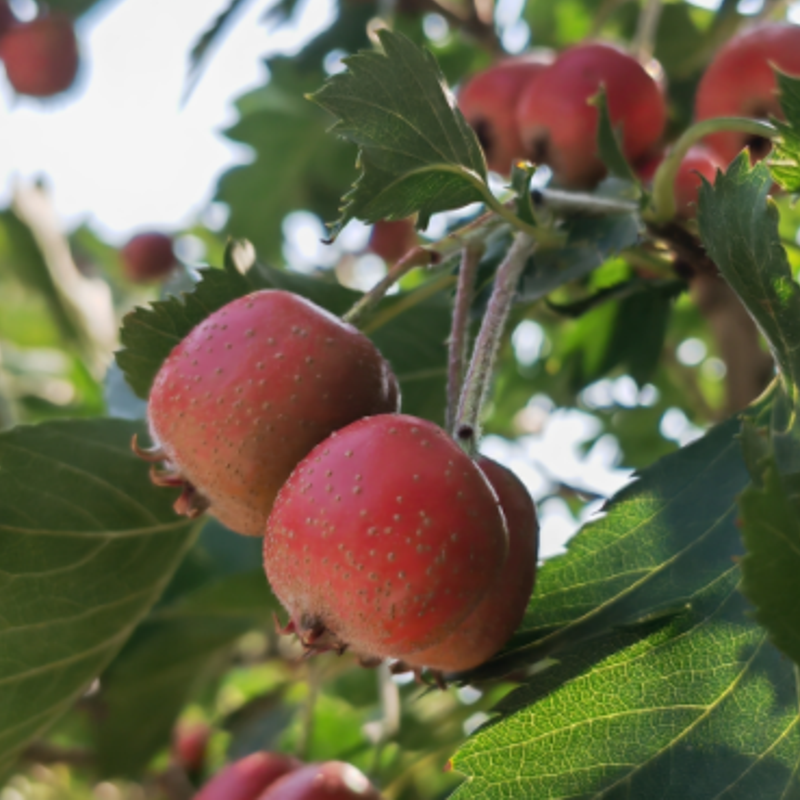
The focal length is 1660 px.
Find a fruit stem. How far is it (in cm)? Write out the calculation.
Position in the image: (491, 341)
Edges: (460, 445), (523, 233)
Apparent size = √((523 - 460)² + (445 - 233)²) = 221 px
Real size ≈ 2.1 cm
Depth = focal length × real size / apparent size = 1660 × 2.1 / 221 = 15.8 cm
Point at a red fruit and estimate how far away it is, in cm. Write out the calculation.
Position in the image: (261, 400)
Edges: (165, 482), (352, 326)
Apparent size = √((352 - 165)² + (482 - 326)²) = 244 px
Real size ≈ 2.2 cm
Depth = focal length × real size / apparent size = 1660 × 2.2 / 244 = 15.0 cm
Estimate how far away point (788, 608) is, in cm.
12.7
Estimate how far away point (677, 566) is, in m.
0.151
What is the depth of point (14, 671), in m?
0.173
